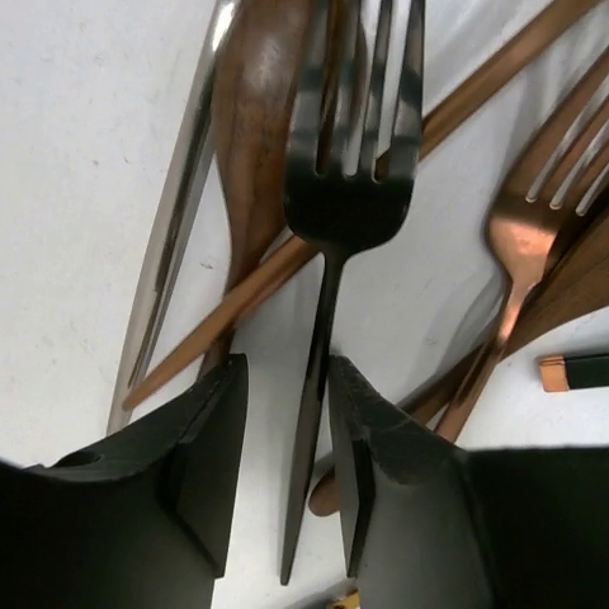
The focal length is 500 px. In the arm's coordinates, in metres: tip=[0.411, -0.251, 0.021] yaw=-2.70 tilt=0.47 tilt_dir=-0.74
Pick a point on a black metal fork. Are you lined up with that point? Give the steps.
Black metal fork: at (352, 217)
Where the gripper would land: (285, 360)
Gap right in the image ≈ 0.019 m
Gap up in the image ≈ 0.050 m
Image right, in the arm's axes = (cos(yaw), sin(yaw)) = (cos(-2.70), sin(-2.70)) = (-0.904, -0.427)
Image up, in the arm's axes = (-sin(yaw), cos(yaw)) = (0.427, -0.904)
Move = gap right × image right + gap up × image up = 0.019 × (-0.904, -0.427) + 0.050 × (0.427, -0.904) = (0.004, -0.053) m
Target = tip + move = (0.411, -0.251) + (0.004, -0.053) = (0.415, -0.304) m
Distance to move = √(0.004² + (-0.053)²) = 0.053 m
Lined up (within 0.02 m)? 0.053 ≥ 0.02, so no
